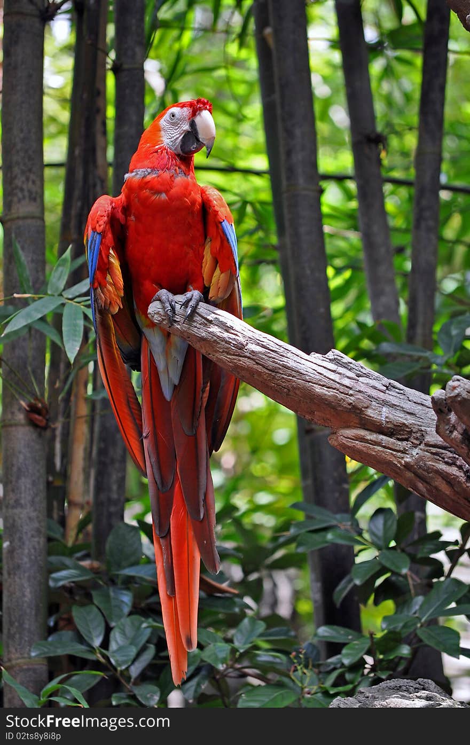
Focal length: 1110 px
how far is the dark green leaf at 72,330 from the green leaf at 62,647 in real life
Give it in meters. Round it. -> My estimate is 0.51 m.
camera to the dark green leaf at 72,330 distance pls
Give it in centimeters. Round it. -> Estimated at 173 cm.
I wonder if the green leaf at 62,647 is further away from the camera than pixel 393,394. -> Yes.
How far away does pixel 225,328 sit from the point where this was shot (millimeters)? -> About 1537 mm.
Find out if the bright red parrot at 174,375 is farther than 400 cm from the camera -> No.
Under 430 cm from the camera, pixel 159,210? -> Yes.
